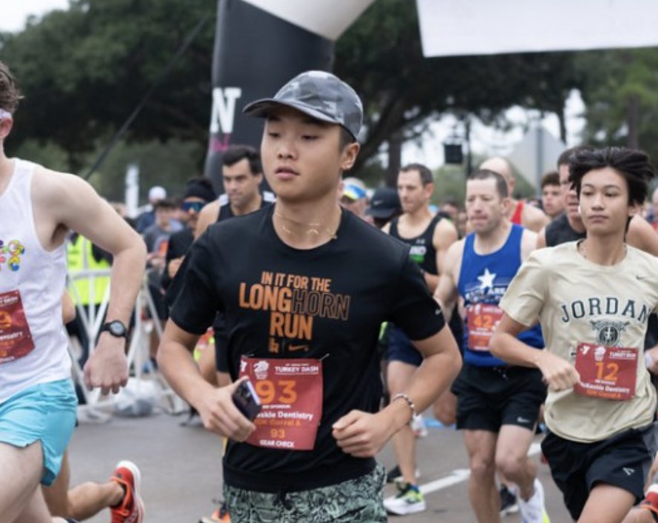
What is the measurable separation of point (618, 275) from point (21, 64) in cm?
3410

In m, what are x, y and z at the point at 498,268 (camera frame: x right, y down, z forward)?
(0.88, 0.03, 7.56)

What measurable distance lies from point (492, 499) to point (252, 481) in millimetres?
3255

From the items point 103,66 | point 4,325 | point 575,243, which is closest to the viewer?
point 4,325

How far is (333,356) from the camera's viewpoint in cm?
392

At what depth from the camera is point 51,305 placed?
492cm

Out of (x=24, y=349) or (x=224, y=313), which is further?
(x=24, y=349)

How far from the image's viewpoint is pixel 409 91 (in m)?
38.4

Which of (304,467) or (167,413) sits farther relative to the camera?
(167,413)

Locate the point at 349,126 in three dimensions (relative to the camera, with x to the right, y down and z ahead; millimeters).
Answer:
(54, -360, 3882)

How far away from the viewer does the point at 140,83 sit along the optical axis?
1485 inches

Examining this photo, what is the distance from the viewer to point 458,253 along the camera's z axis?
7917 mm

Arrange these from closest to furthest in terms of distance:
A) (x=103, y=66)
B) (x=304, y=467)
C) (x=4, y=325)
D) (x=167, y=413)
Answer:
1. (x=304, y=467)
2. (x=4, y=325)
3. (x=167, y=413)
4. (x=103, y=66)

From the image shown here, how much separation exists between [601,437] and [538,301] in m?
0.56

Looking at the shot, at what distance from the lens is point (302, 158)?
3825 mm

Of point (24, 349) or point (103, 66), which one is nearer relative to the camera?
point (24, 349)

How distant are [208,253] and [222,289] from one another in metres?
0.12

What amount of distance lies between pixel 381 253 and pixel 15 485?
59.2 inches

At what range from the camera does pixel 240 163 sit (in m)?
8.23

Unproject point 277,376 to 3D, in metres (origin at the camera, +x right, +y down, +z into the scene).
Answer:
(-0.14, 0.30, 3.87)

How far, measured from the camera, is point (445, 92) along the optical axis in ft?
127

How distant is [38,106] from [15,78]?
34562 mm

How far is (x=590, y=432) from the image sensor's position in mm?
5440
